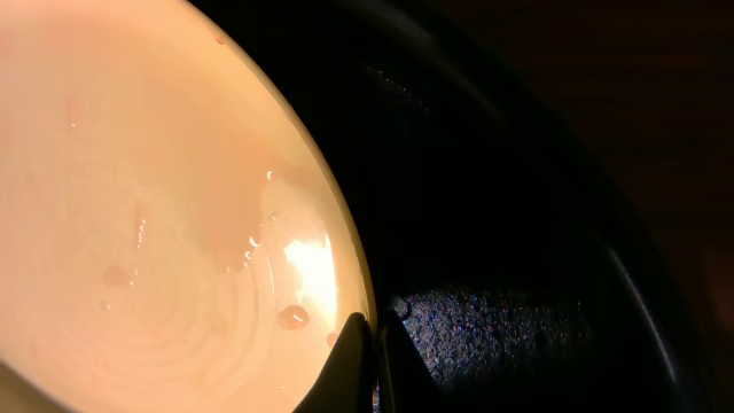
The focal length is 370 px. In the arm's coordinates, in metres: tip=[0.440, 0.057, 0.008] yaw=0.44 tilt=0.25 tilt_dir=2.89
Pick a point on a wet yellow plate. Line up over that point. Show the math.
Wet yellow plate: at (150, 207)
Going straight down, the gripper lands at: (372, 313)
Gap right in the picture ≈ -0.069 m
Gap up in the picture ≈ 0.028 m
Picture right, in the arm's axes = (cos(yaw), sin(yaw)) = (cos(0.44), sin(0.44)) = (0.905, 0.426)
Picture up, in the arm's axes = (-sin(yaw), cos(yaw)) = (-0.426, 0.905)
Move = gap right × picture right + gap up × picture up = -0.069 × (0.905, 0.426) + 0.028 × (-0.426, 0.905) = (-0.074, -0.004) m
Goal = tip + move = (0.440, 0.057) + (-0.074, -0.004) = (0.366, 0.053) m
Length of the move = √((-0.074)² + (-0.004)²) = 0.074 m
Lined up to begin with (within 0.02 m)? 0.074 ≥ 0.02, so no
